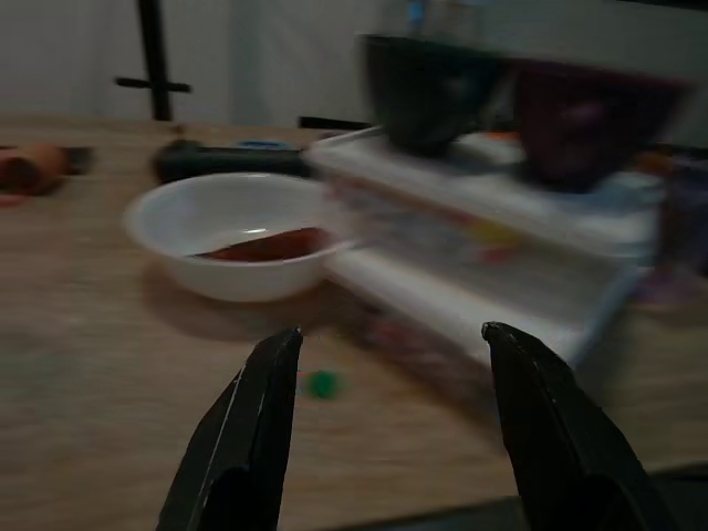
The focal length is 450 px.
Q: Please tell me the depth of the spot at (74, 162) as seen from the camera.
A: 50.2 cm
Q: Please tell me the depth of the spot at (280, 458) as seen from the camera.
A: 8.6 cm
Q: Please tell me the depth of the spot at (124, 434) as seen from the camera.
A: 21.7 cm
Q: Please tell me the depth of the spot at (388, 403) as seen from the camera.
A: 25.1 cm
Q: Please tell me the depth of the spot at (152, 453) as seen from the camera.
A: 20.9 cm
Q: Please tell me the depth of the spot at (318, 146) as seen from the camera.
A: 30.2 cm
